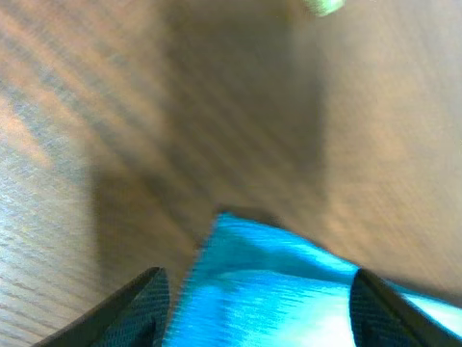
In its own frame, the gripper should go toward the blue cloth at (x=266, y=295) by 0.6cm to the right and 5.8cm down.
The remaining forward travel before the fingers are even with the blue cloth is 5.0cm.
